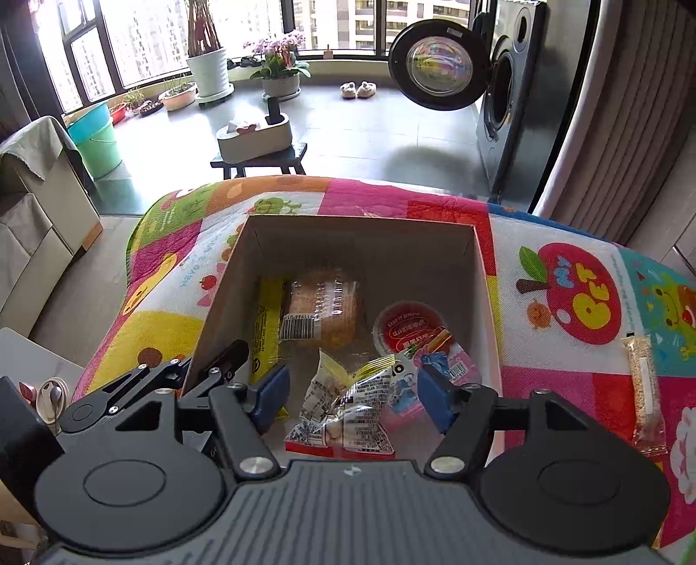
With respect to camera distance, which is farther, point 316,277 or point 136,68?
point 136,68

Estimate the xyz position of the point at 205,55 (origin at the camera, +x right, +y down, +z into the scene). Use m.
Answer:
(-1.009, -1.624, 1.582)

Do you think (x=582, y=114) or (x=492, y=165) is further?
(x=492, y=165)

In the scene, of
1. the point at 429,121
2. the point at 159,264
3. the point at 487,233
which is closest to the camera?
the point at 487,233

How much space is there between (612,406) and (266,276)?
0.35m

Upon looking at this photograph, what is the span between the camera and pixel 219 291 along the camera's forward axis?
0.23 m

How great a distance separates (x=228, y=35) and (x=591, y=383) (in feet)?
9.28

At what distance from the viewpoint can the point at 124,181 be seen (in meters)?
1.42

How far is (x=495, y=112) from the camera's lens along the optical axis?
1183mm

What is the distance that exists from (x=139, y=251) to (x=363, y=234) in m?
0.47

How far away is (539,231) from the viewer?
34.2cm

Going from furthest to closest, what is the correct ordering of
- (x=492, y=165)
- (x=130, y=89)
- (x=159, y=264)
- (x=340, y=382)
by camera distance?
(x=130, y=89)
(x=492, y=165)
(x=159, y=264)
(x=340, y=382)

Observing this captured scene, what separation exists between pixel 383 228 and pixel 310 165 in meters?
1.25

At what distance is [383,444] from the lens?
0.594ft

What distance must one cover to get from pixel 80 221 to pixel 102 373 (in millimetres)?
1250

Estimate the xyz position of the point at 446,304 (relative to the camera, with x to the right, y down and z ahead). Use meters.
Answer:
(0.080, 0.008, 0.278)

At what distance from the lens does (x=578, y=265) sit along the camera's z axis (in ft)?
1.03

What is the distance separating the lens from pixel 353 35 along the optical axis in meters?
1.84

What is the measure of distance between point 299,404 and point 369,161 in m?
1.35

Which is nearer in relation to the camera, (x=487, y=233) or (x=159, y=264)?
(x=487, y=233)

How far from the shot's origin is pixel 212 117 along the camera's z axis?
1763 mm

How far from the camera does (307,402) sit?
0.630 ft

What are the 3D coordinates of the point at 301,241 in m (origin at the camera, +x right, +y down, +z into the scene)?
(-0.047, -0.047, 0.280)
